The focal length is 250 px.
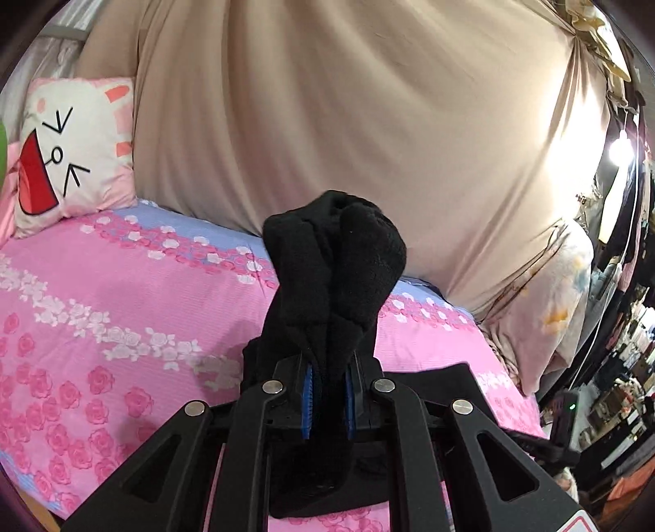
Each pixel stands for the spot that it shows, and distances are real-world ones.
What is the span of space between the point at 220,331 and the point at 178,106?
19.71 inches

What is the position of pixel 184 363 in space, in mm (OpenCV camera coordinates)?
(-188, 114, 276)

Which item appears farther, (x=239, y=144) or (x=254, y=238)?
(x=254, y=238)

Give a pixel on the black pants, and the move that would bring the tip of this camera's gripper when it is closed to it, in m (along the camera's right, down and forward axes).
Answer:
(336,278), offset (0.003, -0.034, -0.036)

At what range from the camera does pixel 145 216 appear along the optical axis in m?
0.502

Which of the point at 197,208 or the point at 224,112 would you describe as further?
the point at 197,208

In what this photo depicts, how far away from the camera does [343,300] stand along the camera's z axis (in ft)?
0.304

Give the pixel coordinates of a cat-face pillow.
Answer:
(73, 151)

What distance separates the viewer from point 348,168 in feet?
1.694

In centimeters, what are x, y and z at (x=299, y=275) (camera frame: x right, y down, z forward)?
(-1.1, 0.0, 9.4)

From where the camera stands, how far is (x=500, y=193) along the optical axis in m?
0.600

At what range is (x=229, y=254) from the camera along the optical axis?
21.33 inches

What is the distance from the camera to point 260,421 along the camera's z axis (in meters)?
0.062

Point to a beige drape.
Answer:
[348,122]

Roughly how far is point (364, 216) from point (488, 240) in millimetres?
795

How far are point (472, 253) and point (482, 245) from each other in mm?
46

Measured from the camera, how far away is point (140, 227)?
0.458 metres

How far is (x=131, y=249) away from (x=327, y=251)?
49.6 cm

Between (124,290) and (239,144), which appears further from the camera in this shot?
(239,144)

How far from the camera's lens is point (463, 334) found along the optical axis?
719 millimetres
